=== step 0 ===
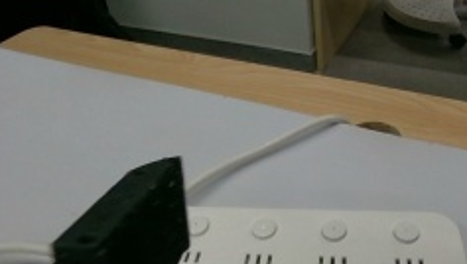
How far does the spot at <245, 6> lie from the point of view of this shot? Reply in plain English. In camera coordinates, the spot at <245, 6> has a depth of 1531 millimeters.
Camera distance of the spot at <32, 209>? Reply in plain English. Along the camera's viewing axis, the spot at <32, 209> is 364 millimeters out.
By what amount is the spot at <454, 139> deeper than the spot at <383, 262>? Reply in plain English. Taking the spot at <383, 262> as the reference, the spot at <454, 139> is farther away by 141 millimeters.
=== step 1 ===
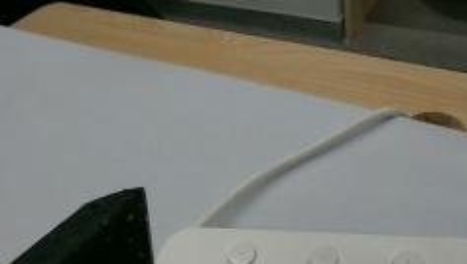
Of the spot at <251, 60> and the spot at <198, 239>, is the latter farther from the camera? No
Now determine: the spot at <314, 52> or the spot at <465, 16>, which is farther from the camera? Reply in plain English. Of the two, the spot at <314, 52> and the spot at <465, 16>, the farther is the spot at <465, 16>.
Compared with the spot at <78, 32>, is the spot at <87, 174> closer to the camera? Yes
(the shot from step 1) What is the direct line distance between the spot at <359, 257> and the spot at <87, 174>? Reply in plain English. The spot at <359, 257> and the spot at <87, 174> sit about 232 millimeters from each other.
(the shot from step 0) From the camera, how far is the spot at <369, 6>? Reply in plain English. In camera coordinates, the spot at <369, 6> has a depth of 1904 millimeters.
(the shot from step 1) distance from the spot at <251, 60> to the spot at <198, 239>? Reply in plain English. The spot at <251, 60> and the spot at <198, 239> are 242 millimeters apart.
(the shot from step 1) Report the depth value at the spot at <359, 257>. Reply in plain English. The spot at <359, 257> has a depth from the camera of 209 millimeters.
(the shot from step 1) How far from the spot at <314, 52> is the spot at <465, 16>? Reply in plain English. The spot at <465, 16> and the spot at <314, 52> sit about 1305 millimeters from each other.
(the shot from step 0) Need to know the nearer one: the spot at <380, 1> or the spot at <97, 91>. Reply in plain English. Out of the spot at <380, 1> and the spot at <97, 91>, closest to the camera is the spot at <97, 91>.
